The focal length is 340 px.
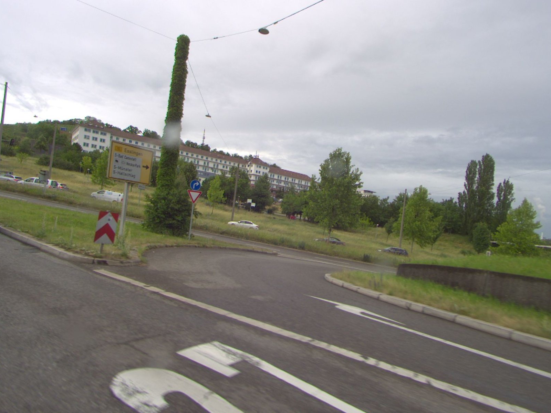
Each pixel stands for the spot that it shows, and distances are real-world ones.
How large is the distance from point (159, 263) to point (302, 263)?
41.0ft

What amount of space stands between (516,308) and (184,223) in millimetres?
16647

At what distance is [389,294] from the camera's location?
908 cm

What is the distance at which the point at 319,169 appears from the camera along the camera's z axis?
122ft

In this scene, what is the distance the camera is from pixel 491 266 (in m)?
9.70

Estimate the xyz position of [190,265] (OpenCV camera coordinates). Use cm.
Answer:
(-248, 166, 990)

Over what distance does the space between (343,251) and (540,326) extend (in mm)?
26885

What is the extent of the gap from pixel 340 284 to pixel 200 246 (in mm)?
10139

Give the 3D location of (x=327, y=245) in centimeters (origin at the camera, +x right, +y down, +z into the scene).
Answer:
(563, 404, 3682)

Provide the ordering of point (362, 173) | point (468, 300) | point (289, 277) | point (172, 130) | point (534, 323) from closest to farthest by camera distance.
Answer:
point (534, 323) → point (468, 300) → point (289, 277) → point (172, 130) → point (362, 173)

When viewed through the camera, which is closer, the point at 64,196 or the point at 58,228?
the point at 58,228

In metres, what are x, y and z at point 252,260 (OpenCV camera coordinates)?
(-1.11, 2.49, 16.30)

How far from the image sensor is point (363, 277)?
1143 centimetres

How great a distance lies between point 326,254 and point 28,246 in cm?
2663

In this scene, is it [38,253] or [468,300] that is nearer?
[38,253]

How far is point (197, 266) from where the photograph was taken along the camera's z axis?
10009mm

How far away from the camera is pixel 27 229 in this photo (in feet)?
32.6

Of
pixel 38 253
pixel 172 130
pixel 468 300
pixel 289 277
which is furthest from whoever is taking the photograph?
pixel 172 130

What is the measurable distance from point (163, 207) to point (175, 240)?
3.29 meters

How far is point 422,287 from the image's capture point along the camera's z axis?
9.71 m

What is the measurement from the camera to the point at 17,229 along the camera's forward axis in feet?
31.6

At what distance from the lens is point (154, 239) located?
50.9 feet

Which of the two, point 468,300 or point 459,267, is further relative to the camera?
point 459,267
